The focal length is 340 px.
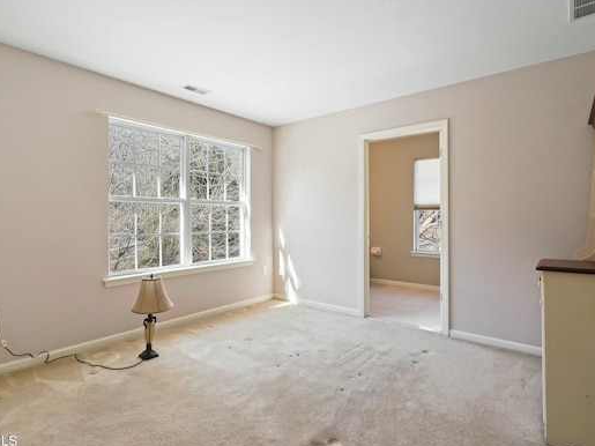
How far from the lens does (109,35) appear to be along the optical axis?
2373mm

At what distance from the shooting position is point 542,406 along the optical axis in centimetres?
228

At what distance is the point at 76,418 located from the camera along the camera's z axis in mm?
1944

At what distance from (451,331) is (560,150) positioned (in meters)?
1.89

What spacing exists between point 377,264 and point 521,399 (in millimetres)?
4078

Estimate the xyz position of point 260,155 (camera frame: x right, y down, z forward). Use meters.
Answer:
(-0.54, -0.96, 4.77)

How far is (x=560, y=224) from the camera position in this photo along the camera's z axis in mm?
3039

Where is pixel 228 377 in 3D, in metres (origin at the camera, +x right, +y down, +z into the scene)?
(-0.53, 1.16, 2.53)

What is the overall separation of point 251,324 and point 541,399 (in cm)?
254

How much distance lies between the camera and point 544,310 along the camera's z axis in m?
1.98

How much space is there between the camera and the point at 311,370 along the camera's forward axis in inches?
106

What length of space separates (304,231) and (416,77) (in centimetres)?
227

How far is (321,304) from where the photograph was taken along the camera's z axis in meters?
4.50

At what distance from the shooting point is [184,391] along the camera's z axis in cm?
232

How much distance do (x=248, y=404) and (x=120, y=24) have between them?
8.90ft

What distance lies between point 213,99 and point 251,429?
3244mm

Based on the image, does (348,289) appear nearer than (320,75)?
No

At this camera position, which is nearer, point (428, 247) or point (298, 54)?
point (298, 54)

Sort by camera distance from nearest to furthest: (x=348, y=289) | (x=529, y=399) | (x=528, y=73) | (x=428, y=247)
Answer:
(x=529, y=399) < (x=528, y=73) < (x=348, y=289) < (x=428, y=247)

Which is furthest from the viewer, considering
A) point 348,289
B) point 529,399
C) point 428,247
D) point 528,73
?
point 428,247

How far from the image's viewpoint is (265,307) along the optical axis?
446 centimetres

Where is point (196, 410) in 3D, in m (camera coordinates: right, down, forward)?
(-0.63, 1.17, 2.09)

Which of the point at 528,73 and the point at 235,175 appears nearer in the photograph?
the point at 528,73
